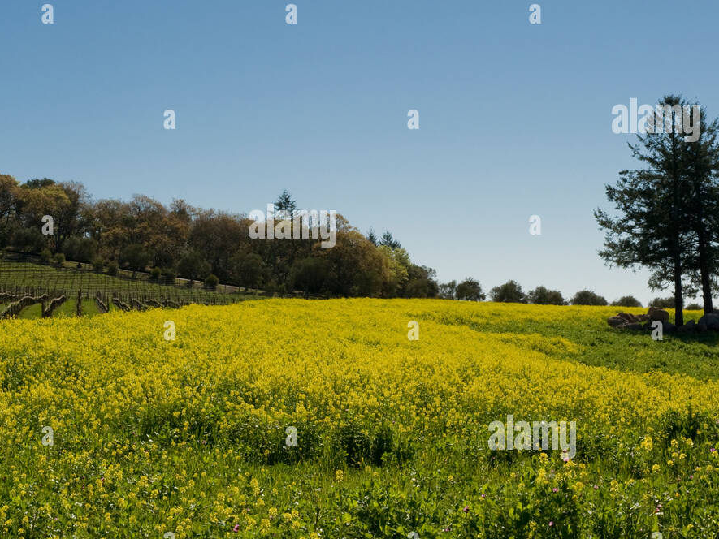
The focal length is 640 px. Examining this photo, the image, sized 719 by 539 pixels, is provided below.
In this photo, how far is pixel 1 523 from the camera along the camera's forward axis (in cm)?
711

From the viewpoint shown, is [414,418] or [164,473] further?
[414,418]

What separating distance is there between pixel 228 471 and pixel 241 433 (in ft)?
6.03

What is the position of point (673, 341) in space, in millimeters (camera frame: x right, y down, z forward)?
(16717, 3861, 36263)

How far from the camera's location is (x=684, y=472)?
33.8 ft

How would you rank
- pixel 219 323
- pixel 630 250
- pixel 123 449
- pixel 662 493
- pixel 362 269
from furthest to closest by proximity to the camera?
pixel 362 269 → pixel 630 250 → pixel 219 323 → pixel 123 449 → pixel 662 493

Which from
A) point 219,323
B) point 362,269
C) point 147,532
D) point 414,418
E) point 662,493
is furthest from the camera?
point 362,269

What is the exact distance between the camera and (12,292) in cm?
5985

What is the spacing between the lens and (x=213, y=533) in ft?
21.9

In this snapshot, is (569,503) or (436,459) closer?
(569,503)

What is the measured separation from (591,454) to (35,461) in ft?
29.6

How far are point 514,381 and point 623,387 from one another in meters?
2.71

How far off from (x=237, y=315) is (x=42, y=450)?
24399 mm

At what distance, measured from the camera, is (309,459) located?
10.6 metres

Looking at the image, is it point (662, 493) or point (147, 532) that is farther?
point (662, 493)

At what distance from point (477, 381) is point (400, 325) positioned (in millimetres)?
20108

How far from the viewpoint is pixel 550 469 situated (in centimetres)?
944

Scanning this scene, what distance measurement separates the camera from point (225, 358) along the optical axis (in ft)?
57.6

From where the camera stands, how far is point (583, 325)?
42.1 m

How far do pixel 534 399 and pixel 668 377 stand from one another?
315 inches

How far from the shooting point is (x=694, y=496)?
326 inches

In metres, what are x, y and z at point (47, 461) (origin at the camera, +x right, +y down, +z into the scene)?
(-4.74, 2.93, 9.29)

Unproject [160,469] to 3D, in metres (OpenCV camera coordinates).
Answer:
(-2.98, 3.00, 9.32)
